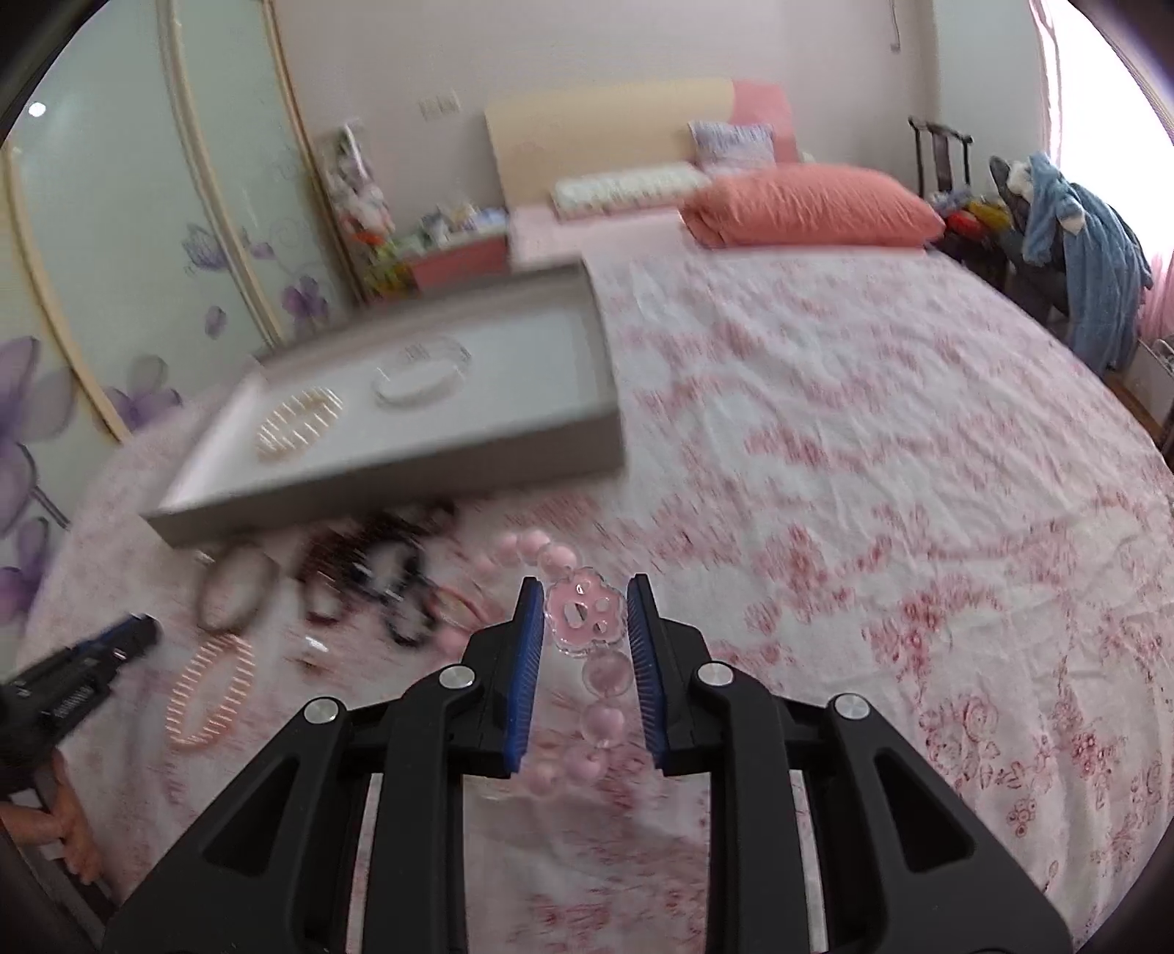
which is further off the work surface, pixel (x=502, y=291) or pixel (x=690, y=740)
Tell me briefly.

Pixel (x=690, y=740) is higher.

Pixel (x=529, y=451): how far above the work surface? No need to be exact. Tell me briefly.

It's 2cm up.

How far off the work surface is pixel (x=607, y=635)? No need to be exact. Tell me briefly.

Its height is 3cm.

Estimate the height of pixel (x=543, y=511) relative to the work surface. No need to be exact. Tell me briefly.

It's 0cm up.

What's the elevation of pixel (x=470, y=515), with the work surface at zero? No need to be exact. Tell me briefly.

It's 0cm up.

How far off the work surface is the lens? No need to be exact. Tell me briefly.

It's 14cm up.

